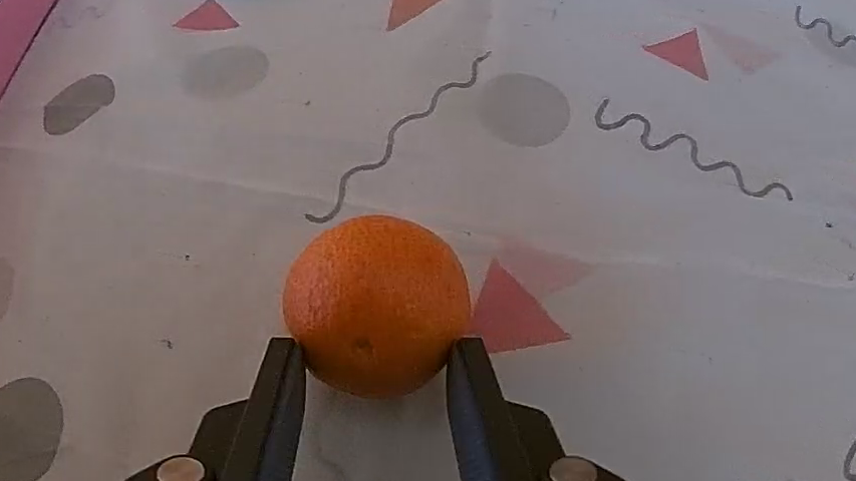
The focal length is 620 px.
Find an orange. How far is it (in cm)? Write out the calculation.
Location: (377, 303)
Edges: (319, 379), (430, 232)
Size in the image = √((430 − 319)² + (379 − 232)²) = 184 px
True size ≈ 3.7 cm
Distance from the camera = focal length × true size ÷ size in the image = 620 × 3.7 ÷ 184 = 12.5 cm
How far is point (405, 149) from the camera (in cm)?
18.3
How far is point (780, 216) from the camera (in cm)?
15.2
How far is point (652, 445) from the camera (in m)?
0.119
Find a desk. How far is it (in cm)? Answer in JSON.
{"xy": [688, 193], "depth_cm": 16.2}
